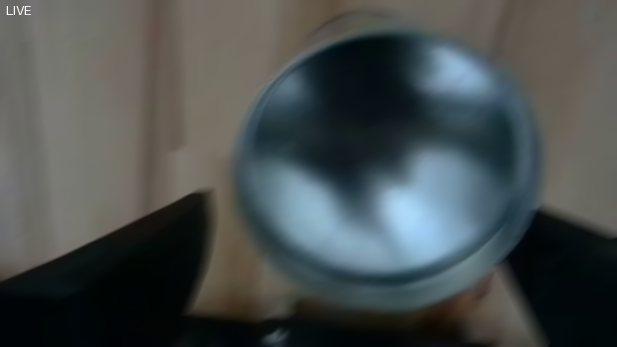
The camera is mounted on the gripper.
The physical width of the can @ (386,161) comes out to 6.2 cm.
